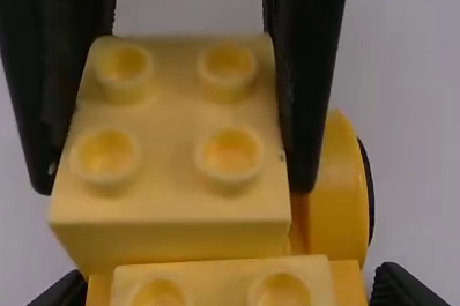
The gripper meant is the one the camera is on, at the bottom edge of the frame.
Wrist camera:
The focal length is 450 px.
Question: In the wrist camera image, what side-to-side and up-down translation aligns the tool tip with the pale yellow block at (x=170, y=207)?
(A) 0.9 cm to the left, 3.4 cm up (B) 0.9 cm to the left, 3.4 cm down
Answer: A

